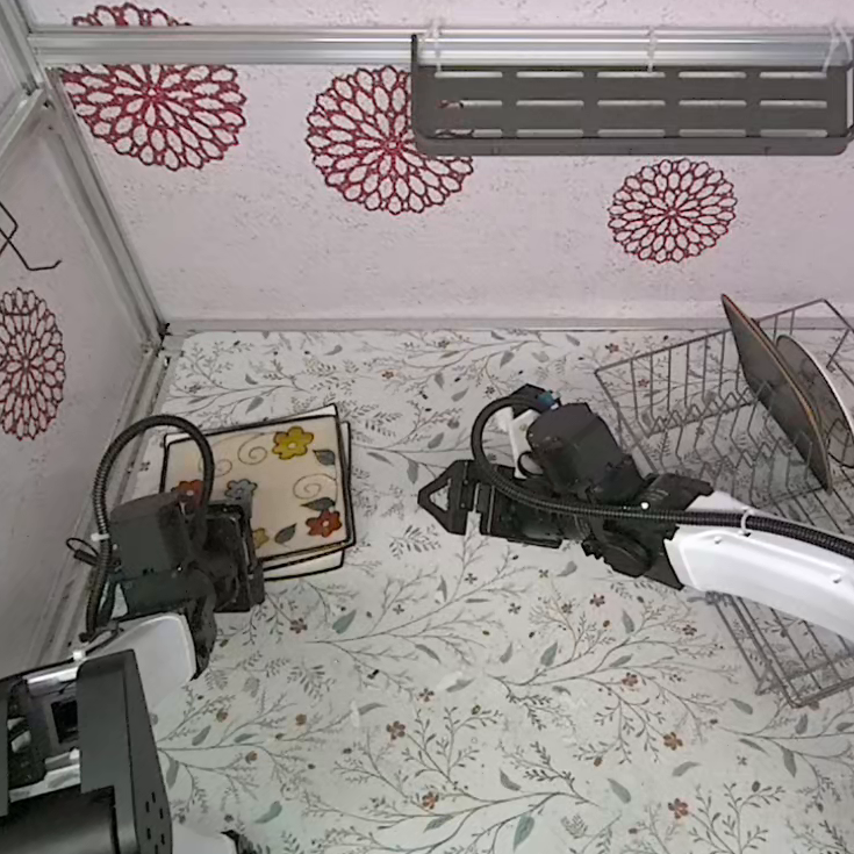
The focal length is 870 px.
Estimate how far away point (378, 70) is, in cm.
98.8
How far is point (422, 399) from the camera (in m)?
1.159
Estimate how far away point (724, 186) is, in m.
1.118
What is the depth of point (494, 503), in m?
0.769
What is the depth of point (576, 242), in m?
1.182
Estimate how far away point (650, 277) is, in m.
1.232
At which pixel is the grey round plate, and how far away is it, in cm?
(824, 397), 91.7 cm
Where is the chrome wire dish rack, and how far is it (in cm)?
(795, 411), 104.7 cm
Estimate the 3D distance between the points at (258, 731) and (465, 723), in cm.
21.0
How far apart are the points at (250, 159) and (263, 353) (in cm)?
27.2
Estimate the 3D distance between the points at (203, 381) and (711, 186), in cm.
72.4
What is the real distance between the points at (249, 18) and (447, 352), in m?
0.481
